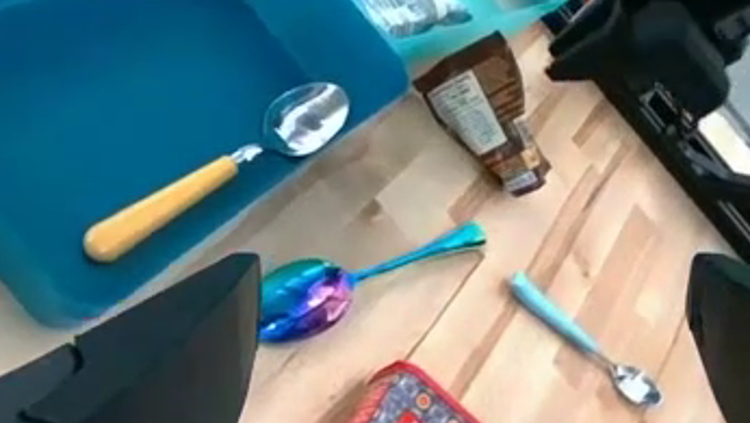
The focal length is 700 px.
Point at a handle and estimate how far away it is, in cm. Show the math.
Location: (115, 235)
Opposite edges: (87, 254), (231, 158)
Apparent size = √((231 - 87)² + (254 - 158)²) = 173 px
Real size ≈ 9.5 cm
Depth = focal length · real size / apparent size = 700 · 9.5 / 173 = 38.4 cm
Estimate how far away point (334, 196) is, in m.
0.460
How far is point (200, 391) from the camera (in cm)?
8.3
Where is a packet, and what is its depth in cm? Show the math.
Location: (471, 83)
Opposite edges: (455, 52), (526, 193)
Apparent size = √((526 - 455)² + (193 - 52)²) = 158 px
Real size ≈ 12.2 cm
Depth = focal length · real size / apparent size = 700 · 12.2 / 158 = 54.1 cm
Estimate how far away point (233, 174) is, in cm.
41.1
